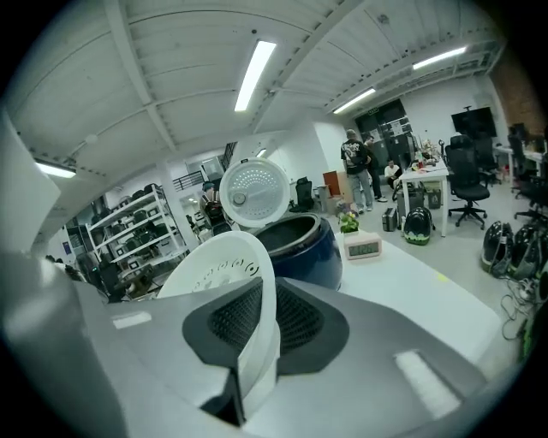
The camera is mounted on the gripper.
**Say which is more distant from the camera: the surface at <326, 172> or the surface at <163, 128>.**
the surface at <326, 172>

**depth of the surface at <370, 205>
I need it in m. Round it.**
2.4 metres

**What's the length of the vector from the surface at <334, 150> to the surface at <360, 246> (m)? Round it.**
3.6 metres

**Between the surface at <360, 246> and the surface at <334, 150>, which is nearer the lens?**
the surface at <360, 246>

**Depth to the surface at <303, 98>, please. I need it in m. Round it.**
2.4 metres

**What's the camera depth reading for the surface at <282, 159> (m)? Round it.**
4.5 metres

